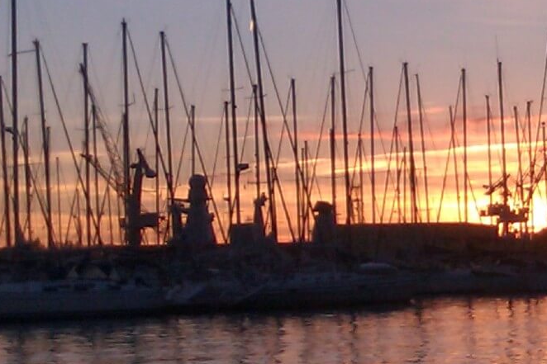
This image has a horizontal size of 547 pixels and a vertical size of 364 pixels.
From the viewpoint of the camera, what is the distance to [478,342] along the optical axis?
41.9 m

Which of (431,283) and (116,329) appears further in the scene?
(431,283)

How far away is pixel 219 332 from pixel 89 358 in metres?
10.9

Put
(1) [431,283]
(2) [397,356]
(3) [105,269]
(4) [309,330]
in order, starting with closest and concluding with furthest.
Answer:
1. (2) [397,356]
2. (4) [309,330]
3. (3) [105,269]
4. (1) [431,283]

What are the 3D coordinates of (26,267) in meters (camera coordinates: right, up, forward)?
(-11.13, -3.83, 60.78)

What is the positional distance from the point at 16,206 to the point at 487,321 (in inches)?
885

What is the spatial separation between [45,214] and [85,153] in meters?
10.5

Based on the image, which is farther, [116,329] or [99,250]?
[99,250]

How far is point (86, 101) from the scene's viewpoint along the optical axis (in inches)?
2968

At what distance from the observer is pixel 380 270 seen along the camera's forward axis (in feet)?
210

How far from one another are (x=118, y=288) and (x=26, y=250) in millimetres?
7521

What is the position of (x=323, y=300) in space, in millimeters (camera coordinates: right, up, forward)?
(2217, -5280, 60318)

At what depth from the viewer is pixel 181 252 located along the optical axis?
68.7 metres

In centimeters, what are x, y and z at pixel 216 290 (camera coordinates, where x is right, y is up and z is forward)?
(-250, -481, 5980)

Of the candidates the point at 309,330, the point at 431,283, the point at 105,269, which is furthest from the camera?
the point at 431,283

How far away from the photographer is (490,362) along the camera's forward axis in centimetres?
3520

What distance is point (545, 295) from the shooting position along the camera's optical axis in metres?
73.2

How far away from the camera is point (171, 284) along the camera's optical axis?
60.5 meters

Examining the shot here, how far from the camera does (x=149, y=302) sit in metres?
58.4

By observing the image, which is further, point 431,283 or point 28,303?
point 431,283

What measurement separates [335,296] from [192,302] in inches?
251

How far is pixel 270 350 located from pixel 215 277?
2067 centimetres

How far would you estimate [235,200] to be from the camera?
227ft
